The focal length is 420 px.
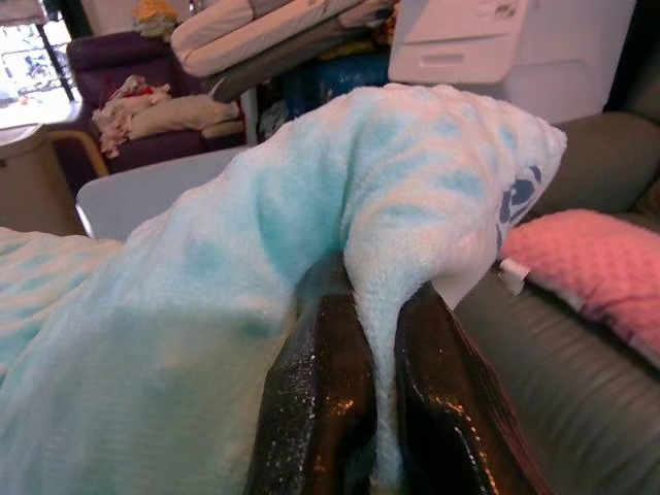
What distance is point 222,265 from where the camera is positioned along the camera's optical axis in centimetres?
9.7

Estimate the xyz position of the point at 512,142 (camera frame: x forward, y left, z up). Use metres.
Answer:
(0.141, -0.062, 0.034)

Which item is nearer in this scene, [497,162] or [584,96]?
[497,162]

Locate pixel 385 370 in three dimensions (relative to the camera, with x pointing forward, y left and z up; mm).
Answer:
(67, -9, -20)

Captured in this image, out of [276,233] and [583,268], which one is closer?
[276,233]

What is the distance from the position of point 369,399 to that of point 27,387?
85 mm

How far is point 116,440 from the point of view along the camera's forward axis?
0.078 meters

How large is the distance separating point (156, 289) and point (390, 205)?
0.055m

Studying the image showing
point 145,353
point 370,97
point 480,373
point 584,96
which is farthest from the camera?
point 584,96

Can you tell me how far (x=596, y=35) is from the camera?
89.1 cm

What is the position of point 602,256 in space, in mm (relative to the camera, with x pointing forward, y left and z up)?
(593, -388, -19)

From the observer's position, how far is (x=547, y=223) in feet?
2.300

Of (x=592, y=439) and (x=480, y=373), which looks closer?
(x=480, y=373)

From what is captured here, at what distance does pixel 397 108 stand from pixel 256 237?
5.3cm

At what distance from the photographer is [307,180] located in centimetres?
11.0

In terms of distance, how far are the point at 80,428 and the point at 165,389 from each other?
0.065 ft

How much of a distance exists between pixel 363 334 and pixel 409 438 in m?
0.017

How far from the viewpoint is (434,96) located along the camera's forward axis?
13.1 centimetres

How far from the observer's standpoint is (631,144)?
893 mm

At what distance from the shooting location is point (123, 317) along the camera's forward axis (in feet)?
0.299

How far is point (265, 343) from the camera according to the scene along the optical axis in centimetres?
8.9

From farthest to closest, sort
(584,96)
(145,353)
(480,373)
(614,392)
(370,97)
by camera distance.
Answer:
(584,96) > (614,392) > (370,97) > (145,353) > (480,373)

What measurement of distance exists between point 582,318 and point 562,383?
0.334 ft
